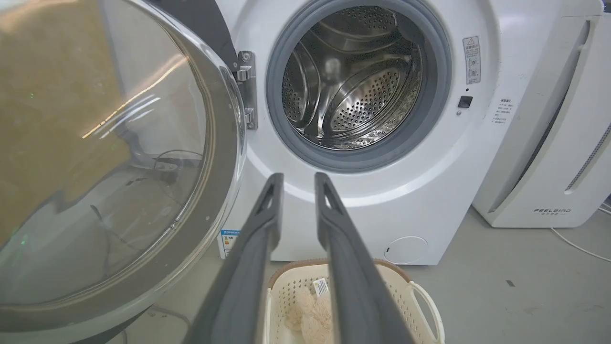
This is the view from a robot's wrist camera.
[INFO] depth of the point at 479,264: 689 mm
[INFO] distance camera to the point at 469,165: 480 mm
[INFO] estimated depth of the point at 329,38: 695 mm
[INFO] far object the point at 323,52 vs the point at 511,117: The point at 323,52
[INFO] depth at the point at 448,81: 413 mm
[INFO] real distance the point at 511,117 to the point at 469,165: 116 mm
[INFO] the point at 323,52 / the point at 329,38 distance: 46 mm
[INFO] the point at 257,38 depth: 384 mm
